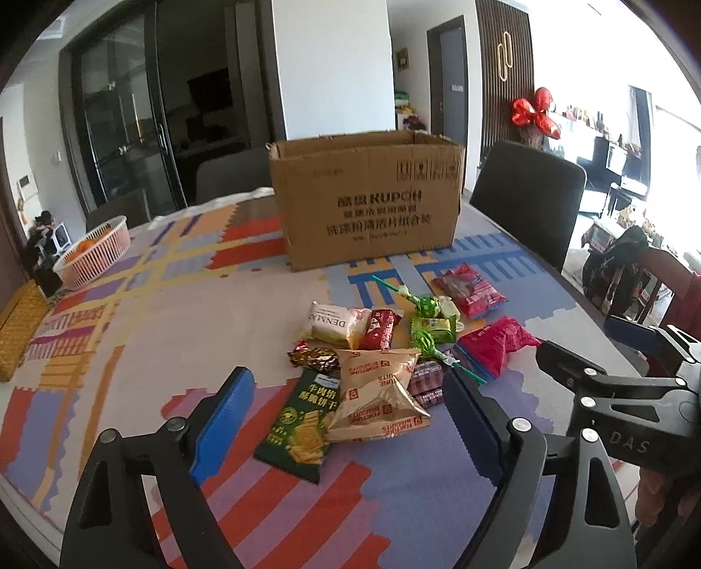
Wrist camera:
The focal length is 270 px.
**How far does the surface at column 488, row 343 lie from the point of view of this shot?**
The estimated depth of the surface at column 488, row 343 from the camera is 207 mm.

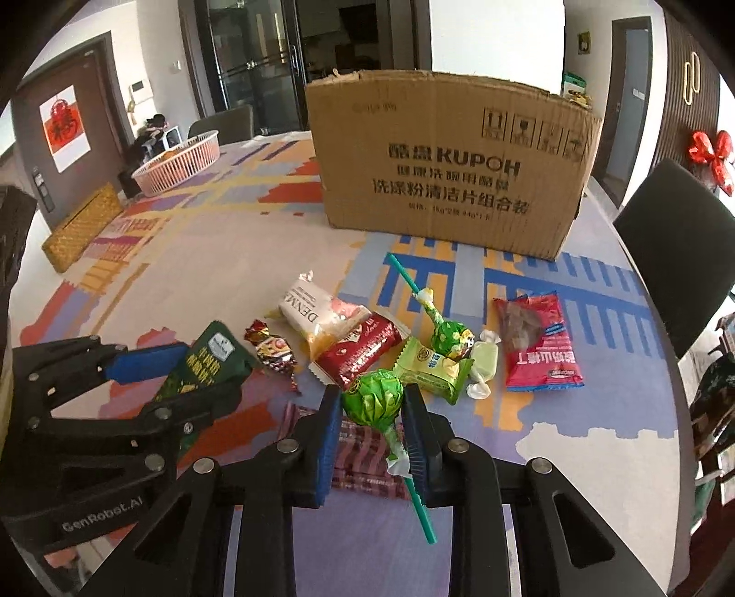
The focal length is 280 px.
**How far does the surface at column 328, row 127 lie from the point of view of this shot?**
The estimated depth of the surface at column 328, row 127 from the camera is 189 mm.

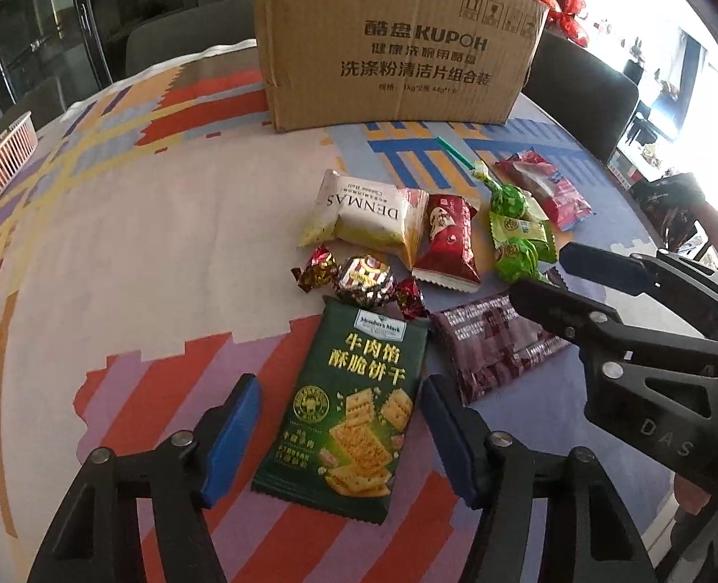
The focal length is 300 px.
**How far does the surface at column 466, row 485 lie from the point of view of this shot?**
The estimated depth of the surface at column 466, row 485 from the camera is 64 mm.

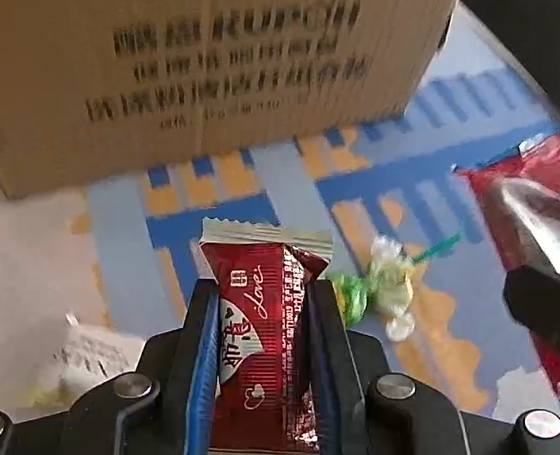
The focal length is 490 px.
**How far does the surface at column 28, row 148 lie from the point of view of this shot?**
The estimated depth of the surface at column 28, row 148 from the camera is 190 mm.

